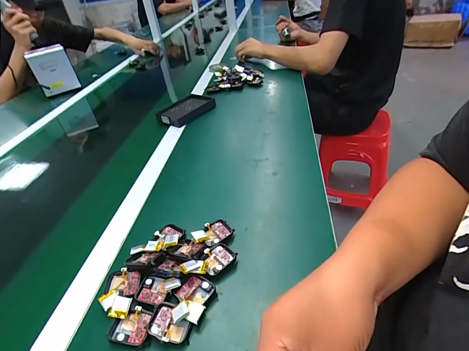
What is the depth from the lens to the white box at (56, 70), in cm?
103.3
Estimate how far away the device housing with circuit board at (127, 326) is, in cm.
30.9
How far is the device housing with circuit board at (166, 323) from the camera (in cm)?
30.5
